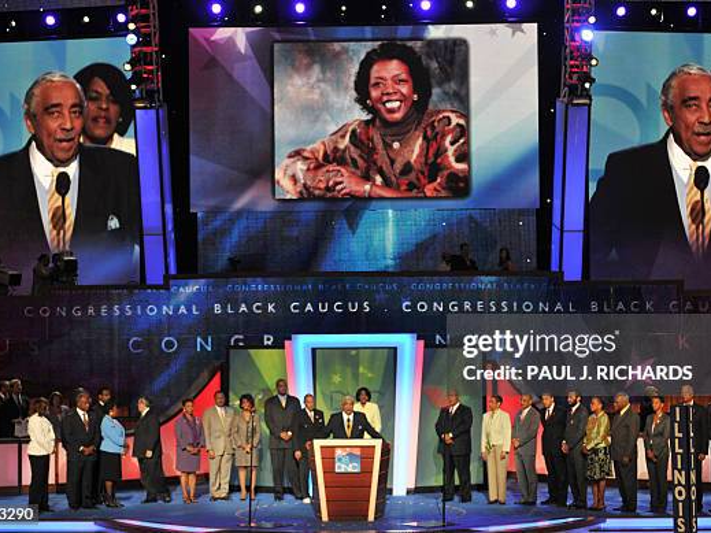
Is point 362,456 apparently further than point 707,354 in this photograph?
No

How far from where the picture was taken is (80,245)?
77.2 feet

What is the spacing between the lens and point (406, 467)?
60.0 ft

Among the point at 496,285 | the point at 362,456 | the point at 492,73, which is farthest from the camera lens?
the point at 492,73

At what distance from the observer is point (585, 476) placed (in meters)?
16.8

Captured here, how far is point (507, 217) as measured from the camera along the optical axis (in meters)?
23.0

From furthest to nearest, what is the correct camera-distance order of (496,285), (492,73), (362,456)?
(492,73) > (496,285) > (362,456)

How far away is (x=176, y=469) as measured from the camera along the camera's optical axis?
17.8 metres

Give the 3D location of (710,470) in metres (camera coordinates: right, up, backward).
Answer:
(4.25, -2.44, -18.33)

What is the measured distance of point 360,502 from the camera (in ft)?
51.8

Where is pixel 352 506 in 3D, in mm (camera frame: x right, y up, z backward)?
(-28, -2461, -15767)

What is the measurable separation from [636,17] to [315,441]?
10.2m

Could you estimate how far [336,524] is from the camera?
50.9 feet

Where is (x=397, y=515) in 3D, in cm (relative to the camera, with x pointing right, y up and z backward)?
(45, -263, -1617)

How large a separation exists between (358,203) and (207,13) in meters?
3.62

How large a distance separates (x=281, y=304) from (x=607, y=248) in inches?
238

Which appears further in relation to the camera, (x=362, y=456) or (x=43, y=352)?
(x=43, y=352)

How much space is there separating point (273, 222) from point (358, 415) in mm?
7075

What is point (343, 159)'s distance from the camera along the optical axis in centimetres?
2308

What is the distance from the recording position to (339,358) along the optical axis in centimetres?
1882

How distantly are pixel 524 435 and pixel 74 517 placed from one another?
16.6ft

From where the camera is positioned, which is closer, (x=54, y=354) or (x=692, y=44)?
(x=54, y=354)

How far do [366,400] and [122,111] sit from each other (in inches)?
324
